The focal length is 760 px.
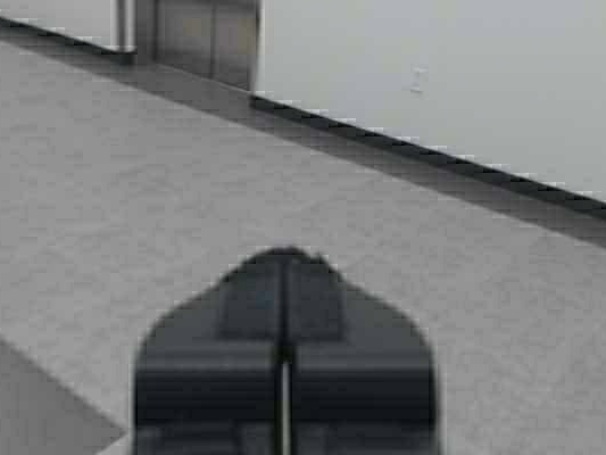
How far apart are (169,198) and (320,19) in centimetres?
151.3

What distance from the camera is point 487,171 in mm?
3590

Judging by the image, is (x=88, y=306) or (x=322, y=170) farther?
(x=322, y=170)

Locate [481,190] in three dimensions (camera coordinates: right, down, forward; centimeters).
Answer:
(81.7, -17.0, 345.6)

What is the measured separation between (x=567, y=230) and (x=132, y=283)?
71.20 inches

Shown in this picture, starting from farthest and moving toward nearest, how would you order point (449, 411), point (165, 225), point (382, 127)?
point (382, 127) > point (165, 225) > point (449, 411)

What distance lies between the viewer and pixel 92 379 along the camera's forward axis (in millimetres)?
1886

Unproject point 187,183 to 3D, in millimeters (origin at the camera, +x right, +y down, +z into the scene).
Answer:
(-479, -182, 3103)

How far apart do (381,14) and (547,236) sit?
1.42 m

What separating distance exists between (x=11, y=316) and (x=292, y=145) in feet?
6.12

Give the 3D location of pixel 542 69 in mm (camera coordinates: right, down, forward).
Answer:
(1048, -689, 3309)

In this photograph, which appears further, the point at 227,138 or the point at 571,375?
the point at 227,138

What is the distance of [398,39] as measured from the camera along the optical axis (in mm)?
3693

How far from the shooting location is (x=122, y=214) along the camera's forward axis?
109.43 inches

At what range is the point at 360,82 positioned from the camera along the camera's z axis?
153.23 inches

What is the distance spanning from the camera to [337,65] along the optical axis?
3951mm

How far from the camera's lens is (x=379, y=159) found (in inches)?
144.32

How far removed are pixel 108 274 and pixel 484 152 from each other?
1979 millimetres

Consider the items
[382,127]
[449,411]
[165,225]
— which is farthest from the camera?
[382,127]

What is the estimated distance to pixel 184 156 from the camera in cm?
339.0

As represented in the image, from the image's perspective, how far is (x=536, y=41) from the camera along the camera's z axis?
3293mm

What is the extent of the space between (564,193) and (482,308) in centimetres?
122.6

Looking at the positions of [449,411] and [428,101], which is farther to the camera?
[428,101]
